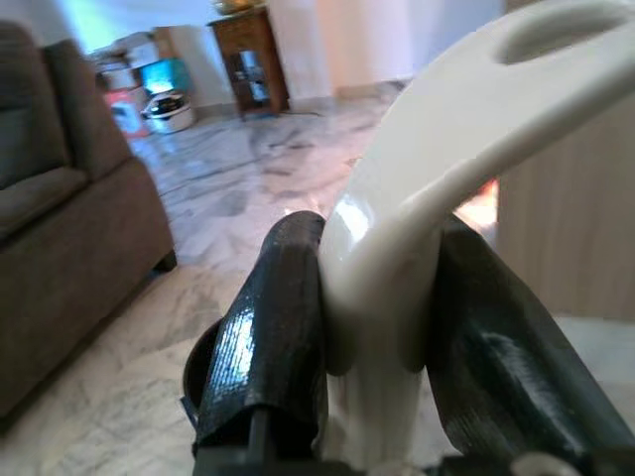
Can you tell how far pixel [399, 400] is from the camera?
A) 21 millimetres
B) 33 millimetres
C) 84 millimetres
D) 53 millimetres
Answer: C)
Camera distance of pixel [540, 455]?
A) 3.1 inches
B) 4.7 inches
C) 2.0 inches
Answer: A)
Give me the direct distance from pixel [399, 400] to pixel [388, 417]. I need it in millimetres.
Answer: 5 millimetres
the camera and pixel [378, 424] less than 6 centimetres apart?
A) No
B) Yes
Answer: A)
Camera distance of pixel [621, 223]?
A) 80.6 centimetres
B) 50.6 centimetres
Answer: A)
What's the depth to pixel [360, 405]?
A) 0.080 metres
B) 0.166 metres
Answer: A)
